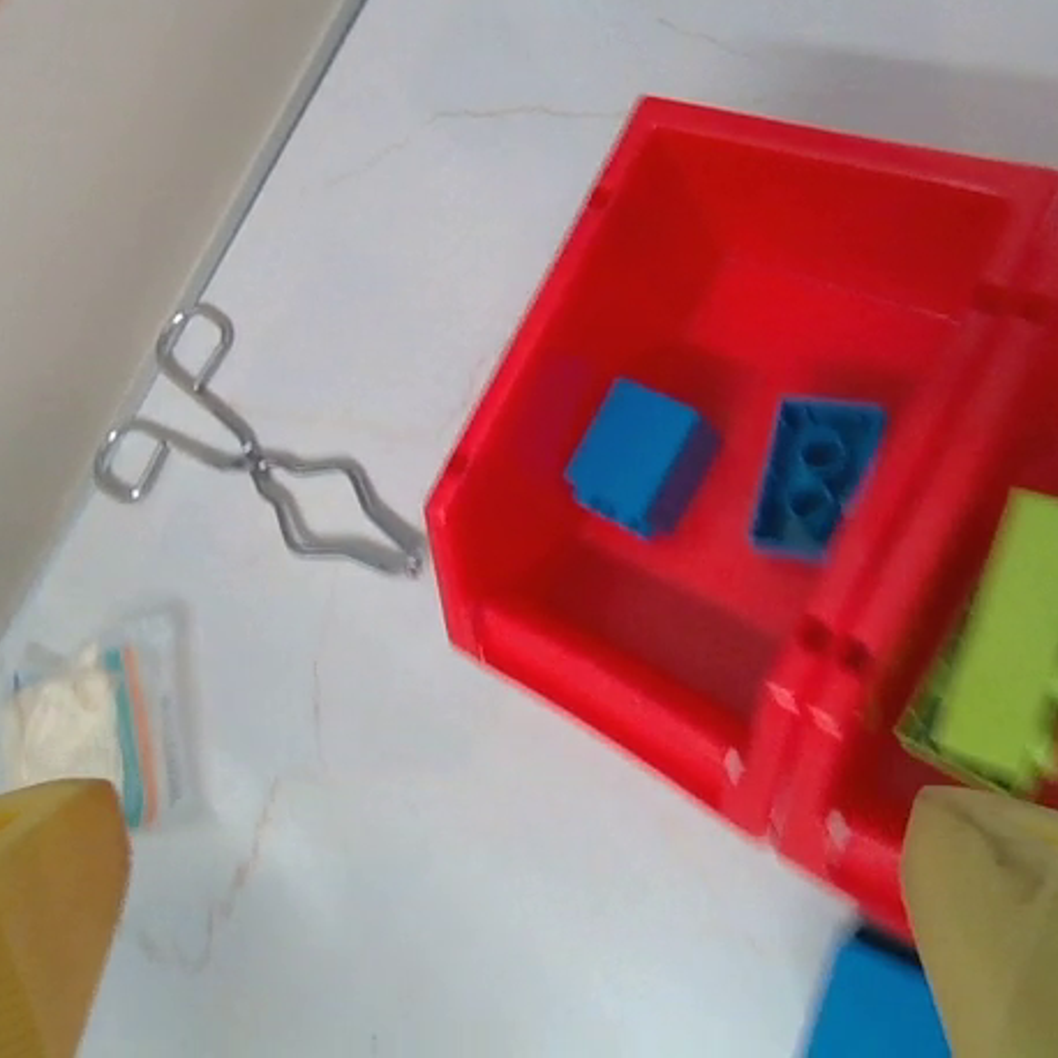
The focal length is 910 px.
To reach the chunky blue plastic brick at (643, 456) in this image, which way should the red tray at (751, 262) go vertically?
down

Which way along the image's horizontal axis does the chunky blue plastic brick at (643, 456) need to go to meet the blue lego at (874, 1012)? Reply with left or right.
right

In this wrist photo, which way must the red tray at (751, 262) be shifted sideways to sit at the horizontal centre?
left

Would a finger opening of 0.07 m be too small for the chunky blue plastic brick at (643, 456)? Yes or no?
No

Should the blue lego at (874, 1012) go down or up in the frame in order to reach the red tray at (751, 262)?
up

